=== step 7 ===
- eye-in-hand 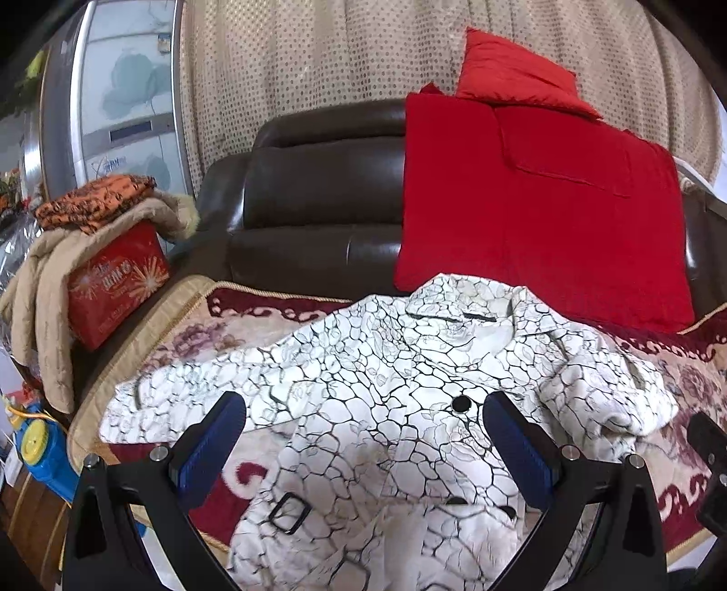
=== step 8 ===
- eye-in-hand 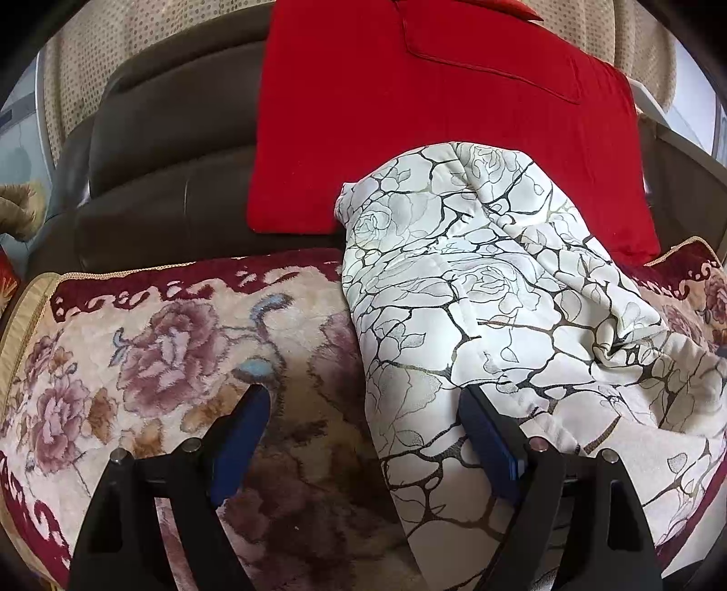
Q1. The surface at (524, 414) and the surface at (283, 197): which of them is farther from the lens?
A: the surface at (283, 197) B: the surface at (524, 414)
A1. A

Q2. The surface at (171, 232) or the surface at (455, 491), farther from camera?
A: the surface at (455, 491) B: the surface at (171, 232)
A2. B

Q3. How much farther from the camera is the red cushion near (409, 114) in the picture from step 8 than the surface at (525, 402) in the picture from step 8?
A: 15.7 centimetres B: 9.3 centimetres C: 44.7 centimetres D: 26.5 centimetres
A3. D

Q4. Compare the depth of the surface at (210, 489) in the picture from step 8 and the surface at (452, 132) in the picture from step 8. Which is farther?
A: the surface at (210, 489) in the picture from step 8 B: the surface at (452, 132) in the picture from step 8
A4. B

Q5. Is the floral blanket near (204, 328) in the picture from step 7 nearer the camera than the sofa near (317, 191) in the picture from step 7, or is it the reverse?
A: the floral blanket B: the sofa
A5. A

